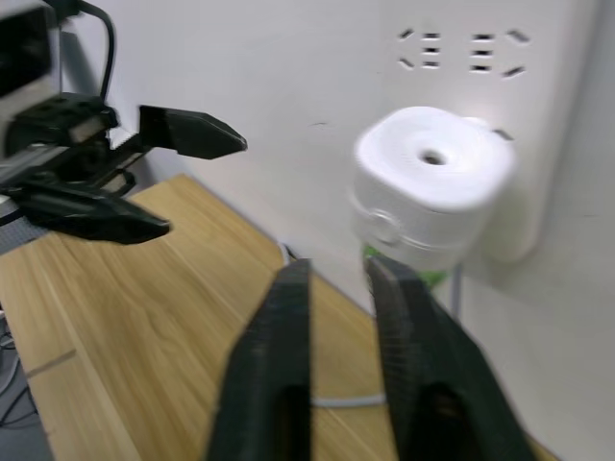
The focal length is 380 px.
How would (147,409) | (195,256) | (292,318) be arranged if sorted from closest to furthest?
(292,318) < (147,409) < (195,256)

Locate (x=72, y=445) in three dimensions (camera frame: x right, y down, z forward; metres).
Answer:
(-0.208, 0.191, 0.329)

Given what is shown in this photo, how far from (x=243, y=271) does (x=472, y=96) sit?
13.91 inches

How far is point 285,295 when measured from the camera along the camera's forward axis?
0.079 metres

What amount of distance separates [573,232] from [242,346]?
0.189 metres

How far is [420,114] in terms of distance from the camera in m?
0.168

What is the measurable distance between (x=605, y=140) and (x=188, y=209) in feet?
1.676

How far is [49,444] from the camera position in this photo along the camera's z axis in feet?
1.086

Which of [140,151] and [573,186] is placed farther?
[140,151]

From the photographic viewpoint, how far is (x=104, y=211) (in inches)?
5.91

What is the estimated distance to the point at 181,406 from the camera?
0.348 meters

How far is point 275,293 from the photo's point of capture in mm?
80

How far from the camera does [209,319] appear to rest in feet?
1.368

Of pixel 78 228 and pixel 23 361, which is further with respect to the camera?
pixel 23 361

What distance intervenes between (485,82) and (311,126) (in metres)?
0.169

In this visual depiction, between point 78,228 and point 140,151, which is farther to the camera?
point 140,151

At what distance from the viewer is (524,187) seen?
178 mm

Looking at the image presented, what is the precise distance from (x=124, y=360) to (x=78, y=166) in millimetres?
263

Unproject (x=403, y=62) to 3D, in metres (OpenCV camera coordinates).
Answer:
(0.048, -0.084, 0.189)

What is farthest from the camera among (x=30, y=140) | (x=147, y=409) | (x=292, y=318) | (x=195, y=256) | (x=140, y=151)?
(x=195, y=256)

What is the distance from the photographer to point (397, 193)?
14.5cm

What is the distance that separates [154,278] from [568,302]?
425mm

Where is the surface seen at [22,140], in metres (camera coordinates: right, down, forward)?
(-0.144, -0.045, 0.187)
